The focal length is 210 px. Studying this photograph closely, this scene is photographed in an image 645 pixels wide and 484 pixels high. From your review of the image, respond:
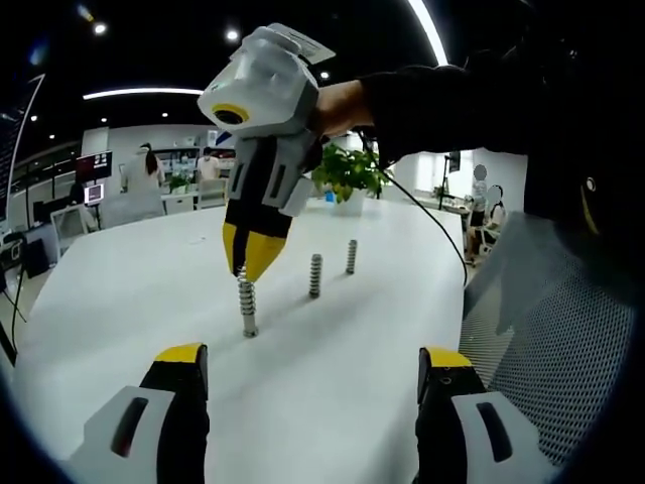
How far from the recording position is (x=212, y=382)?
13.7 centimetres

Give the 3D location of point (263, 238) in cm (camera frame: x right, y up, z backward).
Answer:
(-4.3, 0.9, -16.2)

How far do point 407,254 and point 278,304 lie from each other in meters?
0.346

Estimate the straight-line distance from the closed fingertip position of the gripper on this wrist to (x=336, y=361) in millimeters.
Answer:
78

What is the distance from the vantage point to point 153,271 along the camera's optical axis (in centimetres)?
31.4

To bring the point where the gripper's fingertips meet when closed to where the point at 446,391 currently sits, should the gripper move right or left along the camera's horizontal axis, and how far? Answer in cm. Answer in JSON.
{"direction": "right", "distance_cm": 4.8}

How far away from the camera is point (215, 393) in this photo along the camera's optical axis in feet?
0.418

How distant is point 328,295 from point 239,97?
258mm

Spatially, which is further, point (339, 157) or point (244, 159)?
point (339, 157)

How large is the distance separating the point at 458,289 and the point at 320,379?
0.288 meters

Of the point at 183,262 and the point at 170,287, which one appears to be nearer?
the point at 170,287

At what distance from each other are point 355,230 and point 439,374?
24.79 inches

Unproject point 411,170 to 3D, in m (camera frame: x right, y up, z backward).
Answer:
(2.213, 1.871, -4.494)

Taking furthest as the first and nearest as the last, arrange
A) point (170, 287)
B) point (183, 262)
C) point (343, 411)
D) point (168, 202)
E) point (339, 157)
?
point (168, 202) > point (339, 157) > point (183, 262) > point (170, 287) > point (343, 411)

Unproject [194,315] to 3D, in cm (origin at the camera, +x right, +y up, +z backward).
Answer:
(-15.3, -8.0, -22.2)

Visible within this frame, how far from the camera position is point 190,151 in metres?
4.138

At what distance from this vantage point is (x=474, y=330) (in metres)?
0.222

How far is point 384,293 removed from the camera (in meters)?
0.302

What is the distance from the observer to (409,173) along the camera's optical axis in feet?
14.838

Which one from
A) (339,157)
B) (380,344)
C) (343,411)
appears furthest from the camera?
(339,157)

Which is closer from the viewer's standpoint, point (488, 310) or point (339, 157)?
point (488, 310)

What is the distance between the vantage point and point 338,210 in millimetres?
1002

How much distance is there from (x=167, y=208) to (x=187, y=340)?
296.2 cm

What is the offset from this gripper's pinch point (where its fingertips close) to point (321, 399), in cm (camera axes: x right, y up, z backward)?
(-0.1, -5.8, -2.1)

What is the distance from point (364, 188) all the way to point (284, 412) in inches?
36.07

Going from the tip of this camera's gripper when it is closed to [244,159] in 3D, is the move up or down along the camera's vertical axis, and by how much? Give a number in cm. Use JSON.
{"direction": "up", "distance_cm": 14.0}

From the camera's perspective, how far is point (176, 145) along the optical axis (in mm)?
4008
